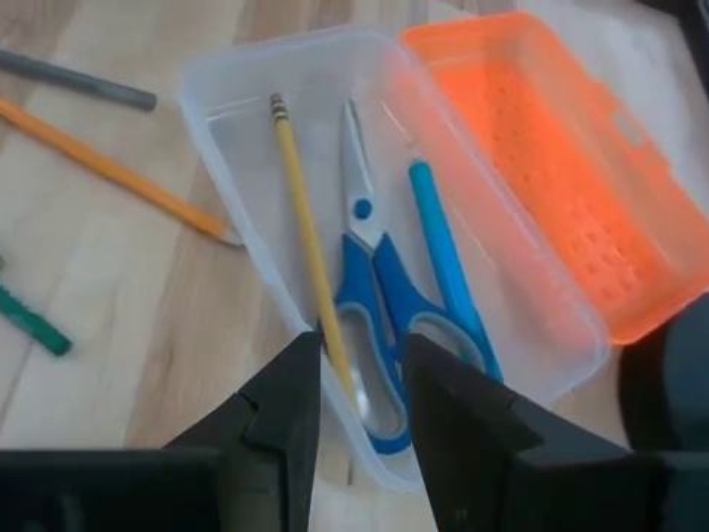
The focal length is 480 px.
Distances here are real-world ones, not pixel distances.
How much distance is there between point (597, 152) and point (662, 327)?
12.9 centimetres

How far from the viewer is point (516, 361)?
0.832 ft

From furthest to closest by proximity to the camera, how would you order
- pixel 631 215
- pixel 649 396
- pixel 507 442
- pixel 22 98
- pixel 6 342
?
1. pixel 631 215
2. pixel 649 396
3. pixel 22 98
4. pixel 6 342
5. pixel 507 442

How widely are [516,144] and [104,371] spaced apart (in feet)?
0.917

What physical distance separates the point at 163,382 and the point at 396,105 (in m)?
0.200

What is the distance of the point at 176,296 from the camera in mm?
210

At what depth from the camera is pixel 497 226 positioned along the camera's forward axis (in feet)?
0.854

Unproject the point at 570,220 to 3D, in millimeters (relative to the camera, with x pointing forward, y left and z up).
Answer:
(313, -135, 28)

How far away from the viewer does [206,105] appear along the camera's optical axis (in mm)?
240

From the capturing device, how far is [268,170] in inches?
9.92

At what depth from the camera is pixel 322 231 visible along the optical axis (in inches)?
9.75

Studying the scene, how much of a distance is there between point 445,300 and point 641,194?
0.179m

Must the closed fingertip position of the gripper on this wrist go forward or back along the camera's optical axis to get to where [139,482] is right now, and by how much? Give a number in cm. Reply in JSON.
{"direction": "back", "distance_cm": 7.5}

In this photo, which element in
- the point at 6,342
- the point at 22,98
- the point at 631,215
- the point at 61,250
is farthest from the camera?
the point at 631,215

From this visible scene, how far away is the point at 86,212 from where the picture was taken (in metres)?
0.212

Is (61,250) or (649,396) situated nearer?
(61,250)

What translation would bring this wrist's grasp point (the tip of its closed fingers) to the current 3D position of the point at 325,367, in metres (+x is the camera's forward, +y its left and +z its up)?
(0.076, 0.013, -0.020)

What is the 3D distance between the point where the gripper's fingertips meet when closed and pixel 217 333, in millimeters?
118

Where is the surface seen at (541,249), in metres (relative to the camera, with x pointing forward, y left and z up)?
(0.245, -0.091, 0.008)

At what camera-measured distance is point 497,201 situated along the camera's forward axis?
0.255 m

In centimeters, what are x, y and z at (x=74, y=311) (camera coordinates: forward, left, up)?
(19.2, 11.7, -1.9)

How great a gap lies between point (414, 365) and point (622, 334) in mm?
204

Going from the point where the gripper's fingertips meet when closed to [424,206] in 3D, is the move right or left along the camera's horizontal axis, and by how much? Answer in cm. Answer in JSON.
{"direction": "right", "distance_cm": 3.5}

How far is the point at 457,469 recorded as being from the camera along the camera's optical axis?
0.076m

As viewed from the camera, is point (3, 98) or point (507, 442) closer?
point (507, 442)

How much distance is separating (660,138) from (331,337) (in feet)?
1.119

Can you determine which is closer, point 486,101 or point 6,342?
point 6,342
